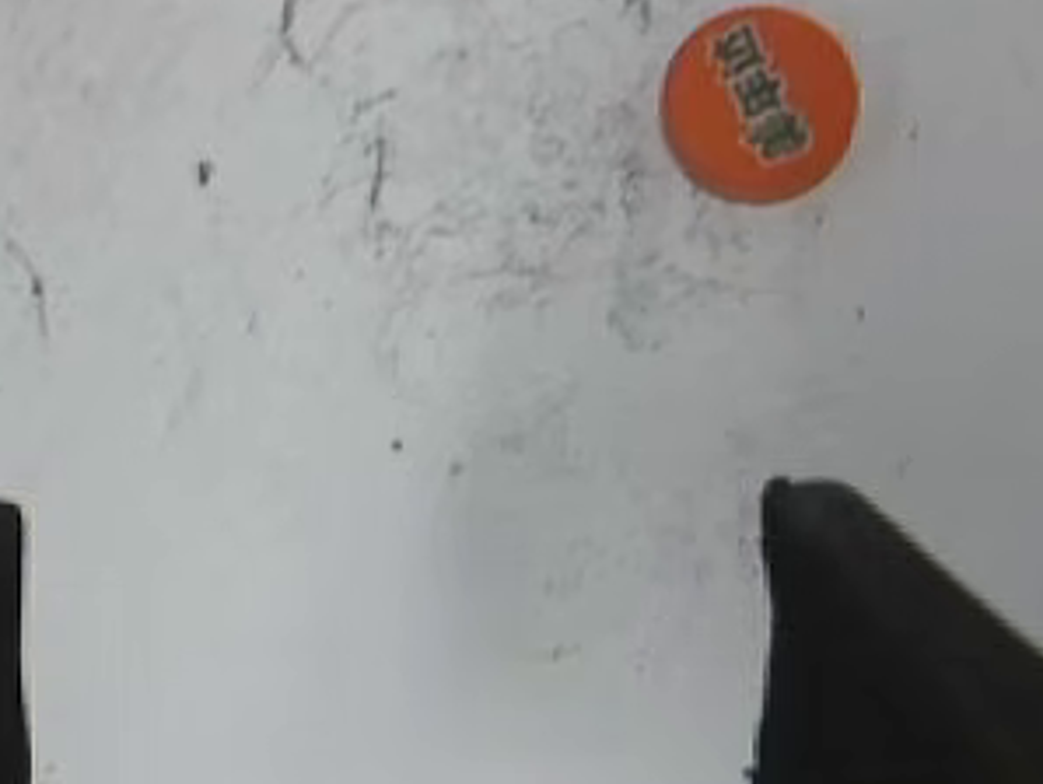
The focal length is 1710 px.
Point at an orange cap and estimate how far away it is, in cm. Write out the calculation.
Pixel: (764, 92)
Endpoints: (663, 105), (859, 105)
Size in pixels = 859 - 663 = 196 px
True size: about 2.8 cm
Depth = focal length * true size / size in pixels = 1710 * 2.8 / 196 = 24.4 cm
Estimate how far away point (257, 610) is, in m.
0.27
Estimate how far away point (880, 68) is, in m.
0.26
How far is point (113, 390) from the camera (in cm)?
27.7
